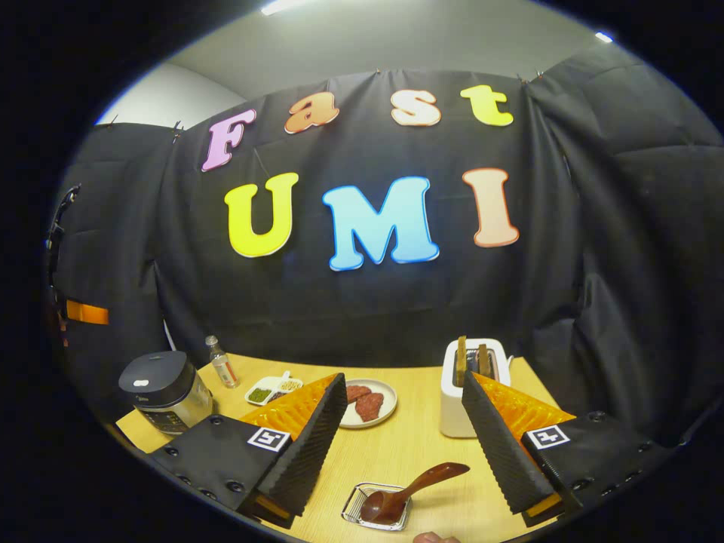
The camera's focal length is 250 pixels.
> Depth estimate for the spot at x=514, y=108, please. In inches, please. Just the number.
25.6
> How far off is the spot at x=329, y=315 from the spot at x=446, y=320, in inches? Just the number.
16.0
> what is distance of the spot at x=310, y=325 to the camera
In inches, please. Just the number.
33.5
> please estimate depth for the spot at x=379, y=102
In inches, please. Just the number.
28.9
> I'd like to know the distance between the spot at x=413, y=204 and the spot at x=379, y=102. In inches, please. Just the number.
20.5
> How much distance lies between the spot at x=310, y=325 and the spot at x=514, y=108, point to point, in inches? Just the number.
51.5
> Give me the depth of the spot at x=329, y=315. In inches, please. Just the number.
32.8
